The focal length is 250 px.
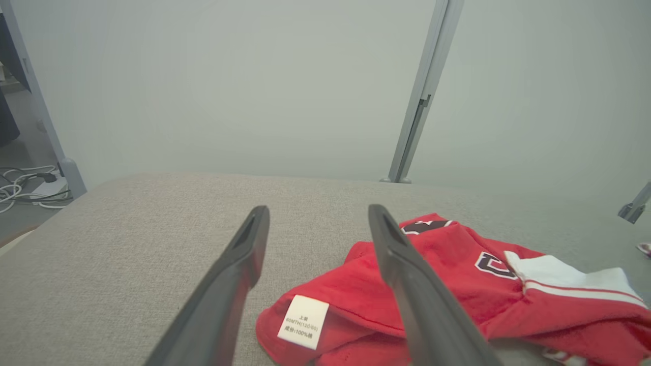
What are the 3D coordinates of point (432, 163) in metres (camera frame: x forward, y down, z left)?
(0.814, -0.103, -0.354)

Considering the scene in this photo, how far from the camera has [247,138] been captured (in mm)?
716

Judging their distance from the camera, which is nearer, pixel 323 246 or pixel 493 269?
pixel 493 269

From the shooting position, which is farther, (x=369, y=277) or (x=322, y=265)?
(x=322, y=265)

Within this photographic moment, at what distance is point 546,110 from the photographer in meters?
0.73

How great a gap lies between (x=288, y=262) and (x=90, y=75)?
73.6 centimetres

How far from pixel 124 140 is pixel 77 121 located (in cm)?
12.5

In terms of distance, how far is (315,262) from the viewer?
0.932 ft

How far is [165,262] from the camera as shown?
0.27 metres

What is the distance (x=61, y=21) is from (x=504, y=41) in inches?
42.84

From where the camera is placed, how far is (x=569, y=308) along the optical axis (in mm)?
192

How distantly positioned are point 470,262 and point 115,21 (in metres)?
0.84

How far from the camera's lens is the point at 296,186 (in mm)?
446

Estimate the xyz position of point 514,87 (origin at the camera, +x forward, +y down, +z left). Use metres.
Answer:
(0.693, -0.312, -0.550)

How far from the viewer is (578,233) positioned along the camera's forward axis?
40.5 centimetres

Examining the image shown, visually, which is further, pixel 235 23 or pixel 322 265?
pixel 235 23

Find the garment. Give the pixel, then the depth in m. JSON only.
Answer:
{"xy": [457, 284], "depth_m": 0.206}

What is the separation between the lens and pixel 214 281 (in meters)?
0.07
